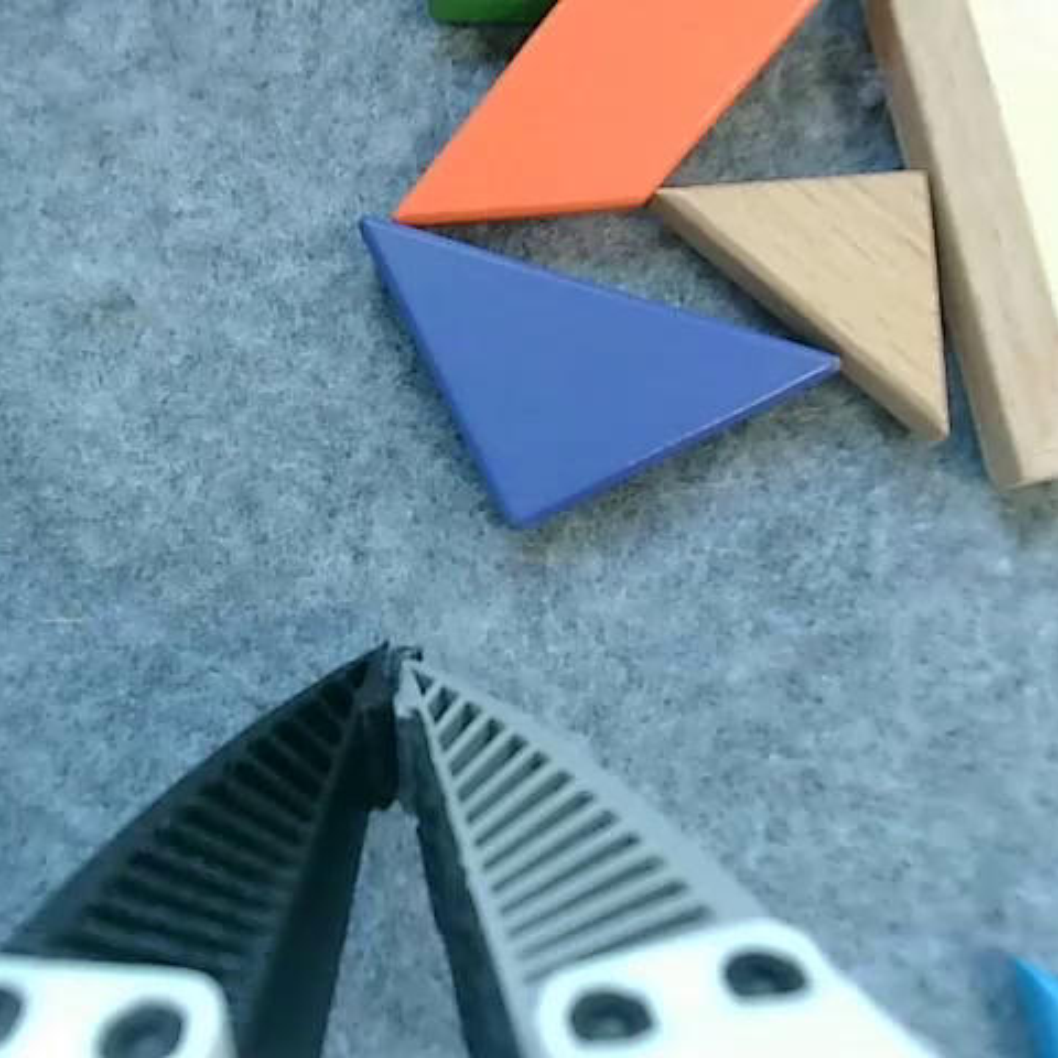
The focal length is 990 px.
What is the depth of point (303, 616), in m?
0.137
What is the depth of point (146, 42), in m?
0.146
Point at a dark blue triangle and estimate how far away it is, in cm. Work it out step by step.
Pixel: (574, 375)
Opposite edges: (531, 523), (602, 286)
Size in the image = sqrt((602 - 531)^2 + (523 - 286)^2) = 247 px
Real size ≈ 3.1 cm
Distance from the camera = focal length * real size / size in the image = 990 * 3.1 / 247 = 12.4 cm
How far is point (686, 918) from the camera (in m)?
0.080
